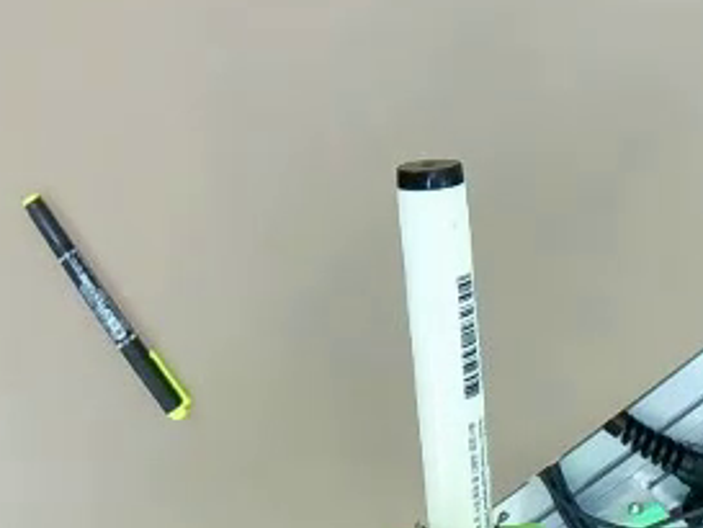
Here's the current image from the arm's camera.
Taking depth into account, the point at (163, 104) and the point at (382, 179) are eleven centimetres apart.
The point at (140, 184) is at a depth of forty-four centimetres.
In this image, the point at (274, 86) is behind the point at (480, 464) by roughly twenty-nine centimetres.
